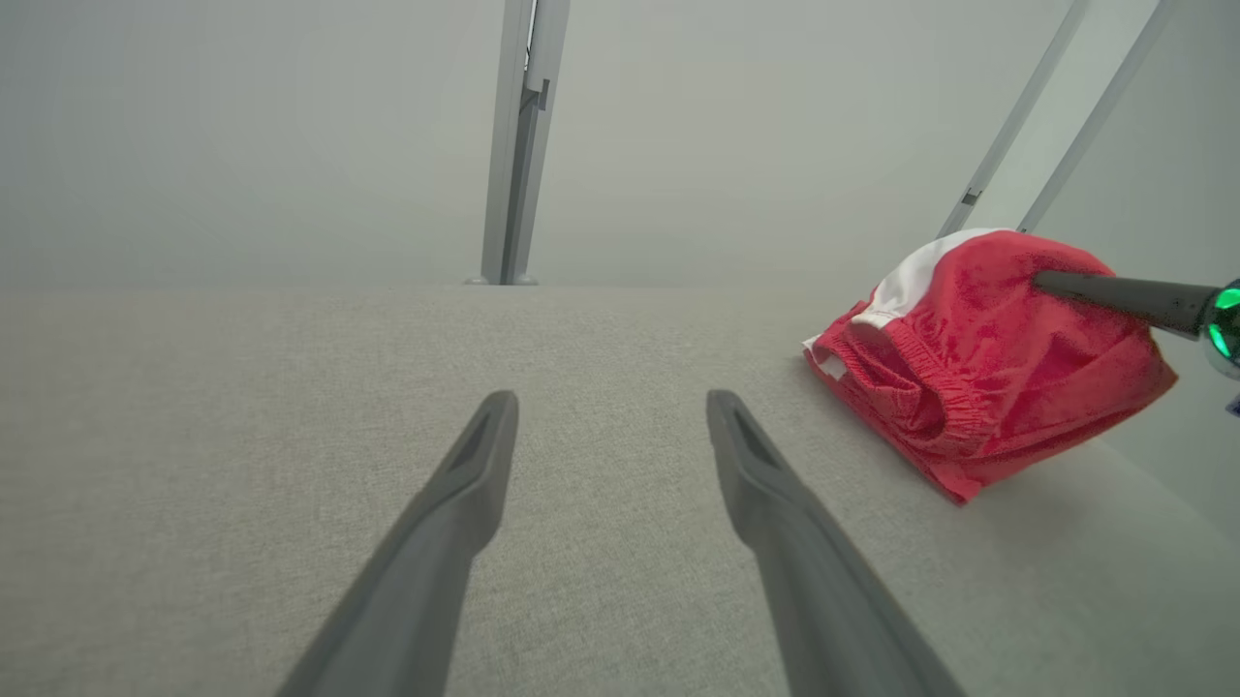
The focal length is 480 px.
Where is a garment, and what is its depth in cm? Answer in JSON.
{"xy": [983, 369], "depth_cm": 27.4}
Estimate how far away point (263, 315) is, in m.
0.281
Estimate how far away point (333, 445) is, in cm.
20.4
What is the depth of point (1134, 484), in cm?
36.6
